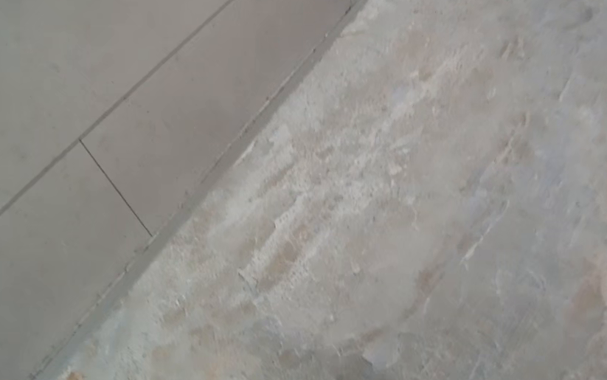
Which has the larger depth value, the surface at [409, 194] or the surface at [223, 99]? the surface at [223, 99]
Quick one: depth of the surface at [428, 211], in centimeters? 26.7cm
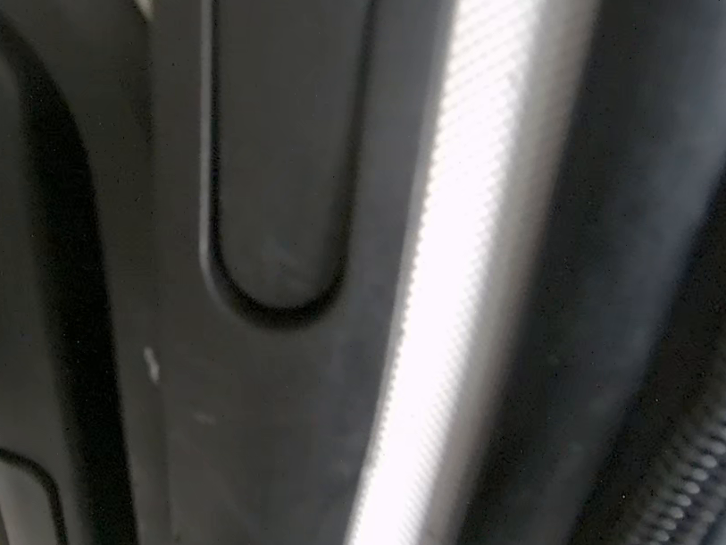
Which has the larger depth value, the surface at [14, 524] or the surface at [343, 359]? the surface at [14, 524]
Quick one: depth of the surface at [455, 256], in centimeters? 7.4cm
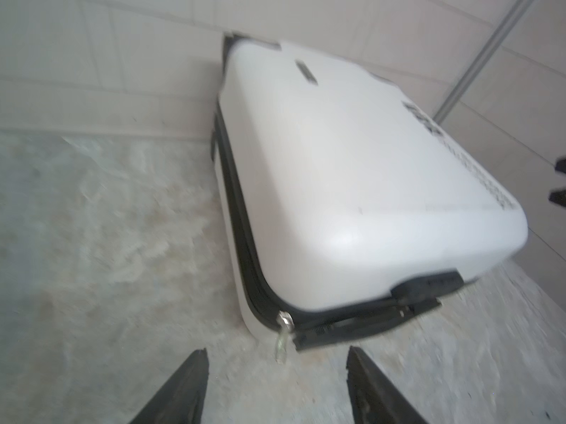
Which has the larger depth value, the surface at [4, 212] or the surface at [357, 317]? the surface at [4, 212]
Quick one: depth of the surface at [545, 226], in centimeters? 60.4cm
